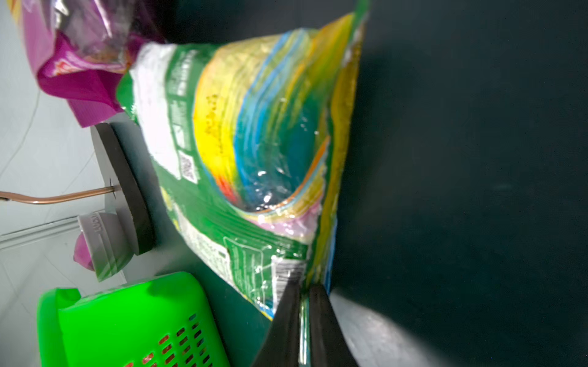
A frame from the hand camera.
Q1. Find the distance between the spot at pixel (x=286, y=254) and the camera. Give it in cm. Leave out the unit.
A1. 7.6

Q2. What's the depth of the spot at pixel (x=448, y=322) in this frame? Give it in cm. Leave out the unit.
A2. 6.7

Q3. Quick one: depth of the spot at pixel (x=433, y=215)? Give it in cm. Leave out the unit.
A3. 6.4

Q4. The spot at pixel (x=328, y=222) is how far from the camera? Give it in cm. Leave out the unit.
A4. 7.3

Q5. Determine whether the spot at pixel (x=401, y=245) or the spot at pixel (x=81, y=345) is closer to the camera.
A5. spot at pixel (x=401, y=245)

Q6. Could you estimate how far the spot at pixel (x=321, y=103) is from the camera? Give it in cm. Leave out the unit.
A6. 5.6

